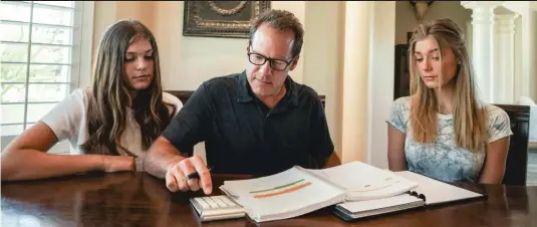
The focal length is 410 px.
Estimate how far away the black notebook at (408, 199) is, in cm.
89.7
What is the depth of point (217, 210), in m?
0.80
